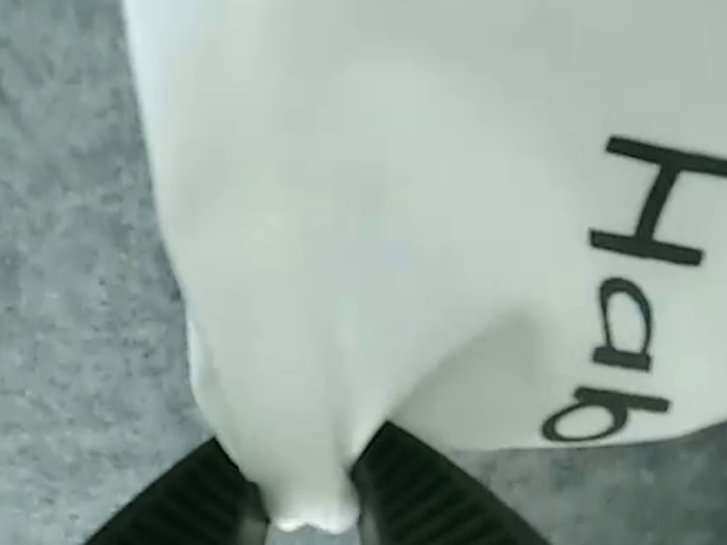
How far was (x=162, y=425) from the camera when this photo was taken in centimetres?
15.3

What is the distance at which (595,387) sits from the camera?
0.14 meters

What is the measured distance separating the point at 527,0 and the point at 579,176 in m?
0.03

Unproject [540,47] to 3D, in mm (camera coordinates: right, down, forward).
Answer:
(25, -32, 109)

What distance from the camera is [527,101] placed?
113 millimetres

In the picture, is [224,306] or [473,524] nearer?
[473,524]

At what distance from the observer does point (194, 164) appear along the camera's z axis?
0.366ft

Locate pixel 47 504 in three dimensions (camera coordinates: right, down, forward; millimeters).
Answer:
(-69, 50, 163)

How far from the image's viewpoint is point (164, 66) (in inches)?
4.14

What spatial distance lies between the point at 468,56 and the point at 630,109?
27 mm

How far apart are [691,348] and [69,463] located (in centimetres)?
12.5

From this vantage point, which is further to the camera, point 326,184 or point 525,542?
point 326,184

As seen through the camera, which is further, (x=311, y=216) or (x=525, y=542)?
(x=311, y=216)

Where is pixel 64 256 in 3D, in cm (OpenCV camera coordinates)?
(-5.1, -0.3, 12.8)

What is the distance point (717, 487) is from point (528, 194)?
0.353ft

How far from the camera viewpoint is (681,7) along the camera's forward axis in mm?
108

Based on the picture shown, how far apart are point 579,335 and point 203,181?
7.0 cm

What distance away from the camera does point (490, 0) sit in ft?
0.35

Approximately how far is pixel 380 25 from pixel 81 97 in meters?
0.04

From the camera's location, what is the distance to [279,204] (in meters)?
0.12

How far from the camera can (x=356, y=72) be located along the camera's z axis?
0.355 ft
